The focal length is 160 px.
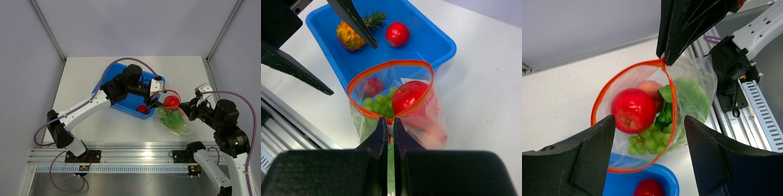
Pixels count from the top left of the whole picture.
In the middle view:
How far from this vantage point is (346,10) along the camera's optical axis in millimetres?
145

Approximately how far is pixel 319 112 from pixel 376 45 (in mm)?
401

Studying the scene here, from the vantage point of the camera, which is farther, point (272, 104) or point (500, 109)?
point (272, 104)

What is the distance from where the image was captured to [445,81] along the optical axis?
0.514m

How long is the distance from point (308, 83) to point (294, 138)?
0.406 m

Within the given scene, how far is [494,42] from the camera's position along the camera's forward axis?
1.844 feet

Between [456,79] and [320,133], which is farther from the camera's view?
[456,79]

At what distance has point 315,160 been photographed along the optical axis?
33mm

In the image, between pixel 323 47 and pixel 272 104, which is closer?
pixel 323 47

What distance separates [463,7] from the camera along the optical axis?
0.639 m

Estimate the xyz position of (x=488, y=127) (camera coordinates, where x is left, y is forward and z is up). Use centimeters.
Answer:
(-26.9, 44.7, -8.0)

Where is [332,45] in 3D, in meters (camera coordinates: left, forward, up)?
(0.221, 0.579, 0.199)

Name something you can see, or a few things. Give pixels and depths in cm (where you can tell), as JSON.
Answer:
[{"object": "blue tub", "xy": [428, 34], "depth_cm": 47.3}, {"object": "table", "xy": [481, 81], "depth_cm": 50.6}, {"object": "pineapple", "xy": [351, 36], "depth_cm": 50.3}, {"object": "round red fruit", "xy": [396, 33], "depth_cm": 51.9}, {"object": "orange strip", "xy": [391, 62]}]

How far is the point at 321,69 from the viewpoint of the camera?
56.5cm

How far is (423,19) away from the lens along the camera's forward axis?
46.0 cm

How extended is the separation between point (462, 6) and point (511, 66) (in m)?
0.314

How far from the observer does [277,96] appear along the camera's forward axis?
53.3cm

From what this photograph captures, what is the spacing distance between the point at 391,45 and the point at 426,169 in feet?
1.863
